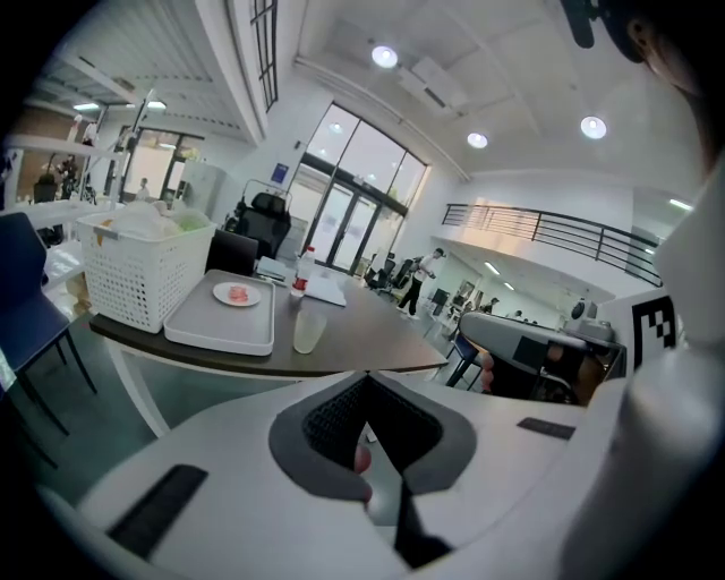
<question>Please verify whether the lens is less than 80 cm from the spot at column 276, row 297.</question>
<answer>yes</answer>
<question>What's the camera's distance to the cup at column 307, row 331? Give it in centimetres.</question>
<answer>approx. 42 cm</answer>
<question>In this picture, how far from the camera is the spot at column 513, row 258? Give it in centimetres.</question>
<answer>approx. 324 cm</answer>
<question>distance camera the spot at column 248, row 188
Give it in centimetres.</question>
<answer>approx. 299 cm</answer>
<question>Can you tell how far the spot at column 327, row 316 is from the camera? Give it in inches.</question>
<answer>approx. 27 in</answer>
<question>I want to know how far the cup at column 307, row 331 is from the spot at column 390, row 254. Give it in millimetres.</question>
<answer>approx. 3080 mm</answer>
